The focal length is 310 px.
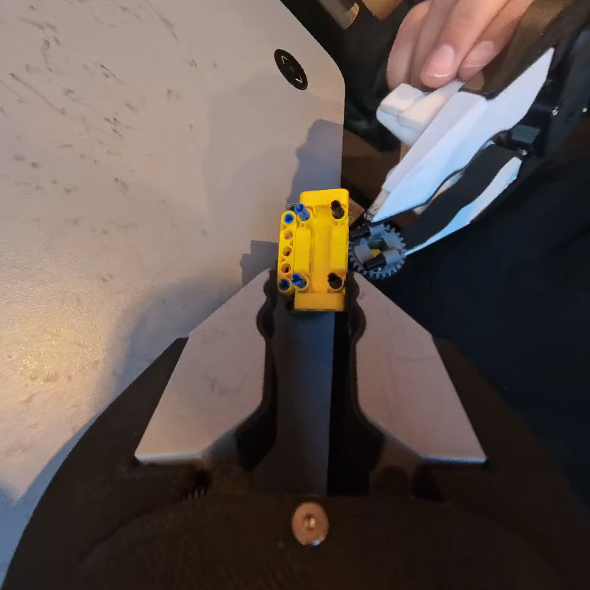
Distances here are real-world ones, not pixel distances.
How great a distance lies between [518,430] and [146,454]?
7.8 centimetres

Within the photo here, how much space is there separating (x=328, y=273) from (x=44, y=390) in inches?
4.41

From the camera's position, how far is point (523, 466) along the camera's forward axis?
5.8 cm

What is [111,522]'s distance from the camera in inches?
2.13

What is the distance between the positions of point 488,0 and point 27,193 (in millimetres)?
213

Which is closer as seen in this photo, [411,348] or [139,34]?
[411,348]

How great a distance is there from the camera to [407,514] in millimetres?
49

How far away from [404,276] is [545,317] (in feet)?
0.315

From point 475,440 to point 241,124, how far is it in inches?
8.52

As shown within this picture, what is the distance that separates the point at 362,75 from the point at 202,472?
0.785 metres

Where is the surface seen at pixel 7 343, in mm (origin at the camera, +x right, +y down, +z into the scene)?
(-93, 16, 108)

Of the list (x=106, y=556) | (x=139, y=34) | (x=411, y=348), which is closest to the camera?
(x=106, y=556)

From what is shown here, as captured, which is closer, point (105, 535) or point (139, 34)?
point (105, 535)

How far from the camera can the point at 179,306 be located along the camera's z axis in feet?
0.485

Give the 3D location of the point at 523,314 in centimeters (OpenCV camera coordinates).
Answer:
(14.7, 1.3, 19.2)

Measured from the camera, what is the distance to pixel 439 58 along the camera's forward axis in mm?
147

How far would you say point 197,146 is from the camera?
0.182m

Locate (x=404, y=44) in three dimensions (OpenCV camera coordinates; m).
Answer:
(0.065, -0.146, 0.185)

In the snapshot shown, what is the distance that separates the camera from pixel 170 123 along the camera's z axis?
6.91 inches

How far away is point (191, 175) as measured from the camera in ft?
0.571

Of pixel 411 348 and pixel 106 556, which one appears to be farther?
pixel 411 348

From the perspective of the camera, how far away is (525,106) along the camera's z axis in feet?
0.464

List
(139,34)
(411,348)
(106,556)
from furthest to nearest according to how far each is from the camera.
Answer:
(139,34)
(411,348)
(106,556)
